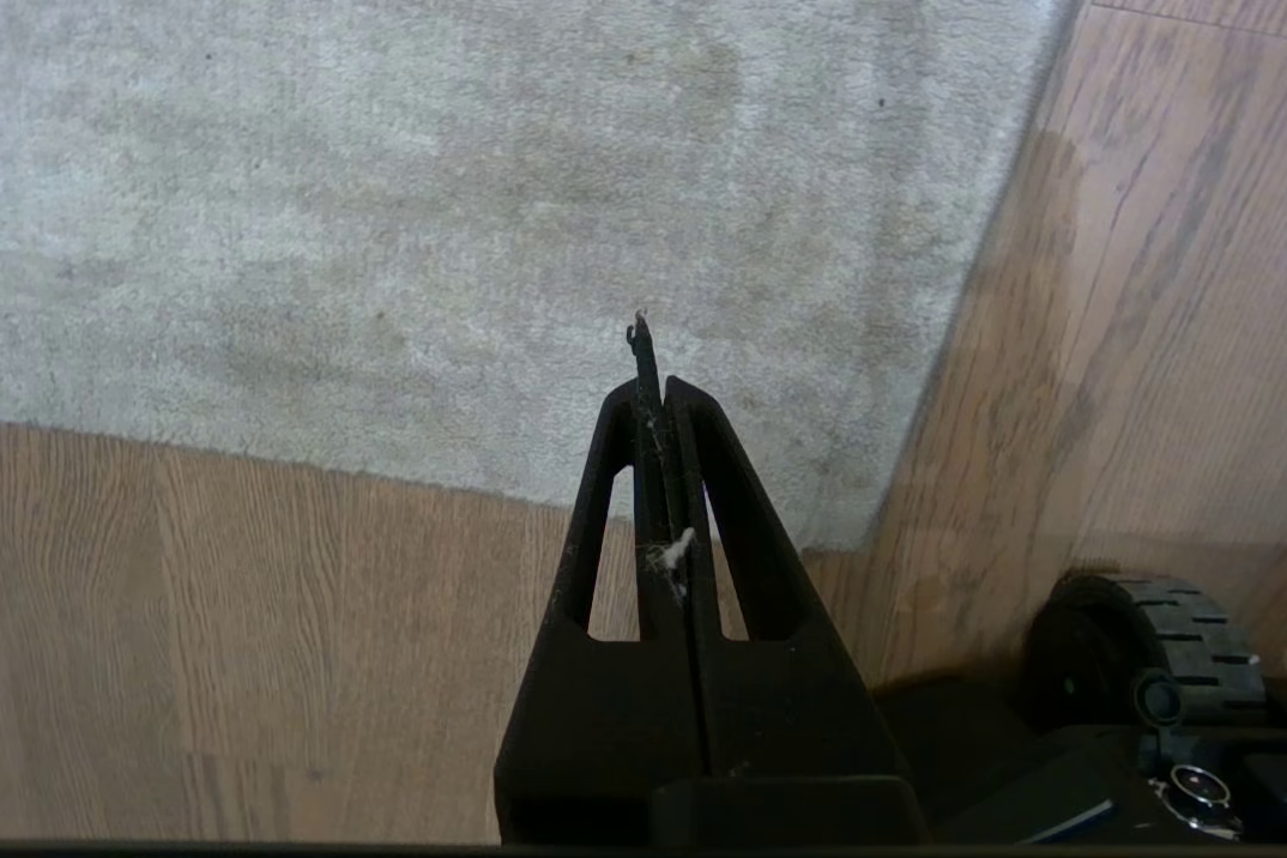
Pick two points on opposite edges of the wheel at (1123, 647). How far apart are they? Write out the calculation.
Real size ~ 14.0 cm
Endpoints: (1025, 650), (1247, 645)
Size in pixels = sqrt((1247 - 1025)**2 + (650 - 645)**2) = 222 px
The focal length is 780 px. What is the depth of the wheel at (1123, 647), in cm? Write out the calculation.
Distance from the camera = focal length * real size / size in pixels = 780 * 14.0 / 222 = 49.2 cm
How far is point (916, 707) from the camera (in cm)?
53.8
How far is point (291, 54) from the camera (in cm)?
41.6
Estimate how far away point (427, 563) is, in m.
0.552
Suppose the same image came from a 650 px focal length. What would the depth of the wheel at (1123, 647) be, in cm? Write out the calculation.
Distance from the camera = focal length * real size / size in pixels = 650 * 14.0 / 222 = 41.0 cm
